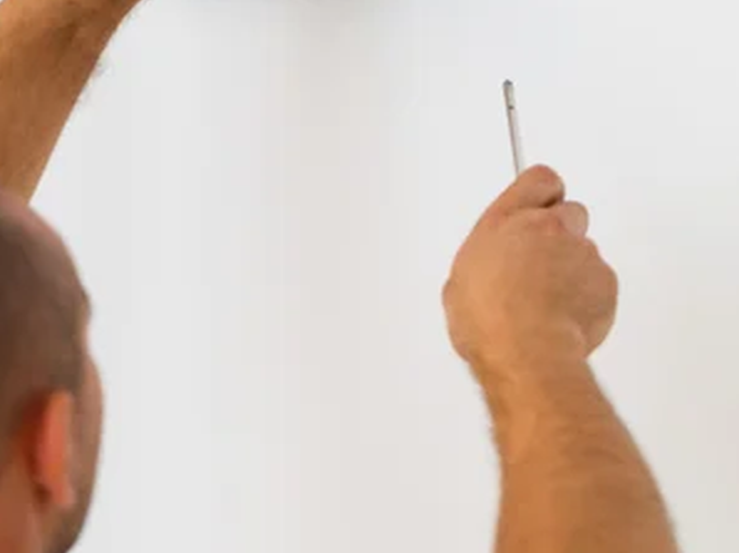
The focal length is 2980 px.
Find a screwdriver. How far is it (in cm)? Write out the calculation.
Pixel: (514, 127)
Endpoints: (507, 80), (522, 174)
Apparent size = sqrt((522 - 507)^2 + (174 - 80)^2) = 95 px
Physical size ≈ 5.3 cm
Depth = focal length * physical size / apparent size = 2980 * 5.3 / 95 = 166.3 cm
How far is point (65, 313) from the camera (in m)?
1.411
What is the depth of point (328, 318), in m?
1.896
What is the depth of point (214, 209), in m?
1.958
